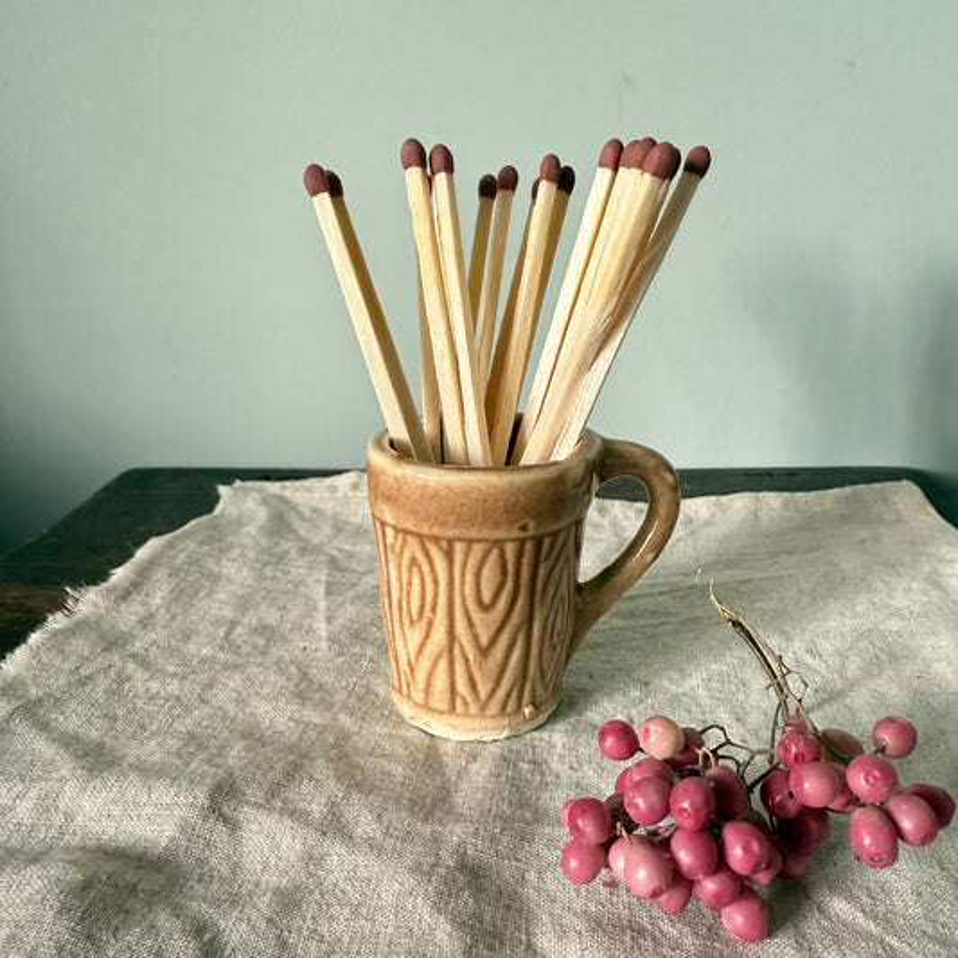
Input: Check whether the ceramic mug @ column 500, row 577 measures more than 2.5cm from side to side.
Output: Yes.
Input: What is the distance between the matchstick @ column 435, row 301 and the mug handle @ column 640, row 541, measured point to point? No need to be exact. Reply in plain English.
Output: Roughly 4cm in a straight line.
Input: What's the depth of the mug rim @ column 453, row 468 in this frame? No need to be exact. Reply in plain English.
Output: Around 15cm.
Input: how wide would u say the mug handle @ column 640, row 541 is
No need to be exact. Reply in plain English.
Output: About 1cm, judging by the image.
Input: Measure the straight-line distance from the pink berry cluster @ column 721, row 825 to the mug rim @ column 453, row 468. No need to be exact. Reply in plain English.
Output: It comes to 5cm.
Input: Which is the more distant of the mug handle @ column 640, row 541 and the pink berry cluster @ column 721, row 825? Reply in plain English.
Output: I think the mug handle.
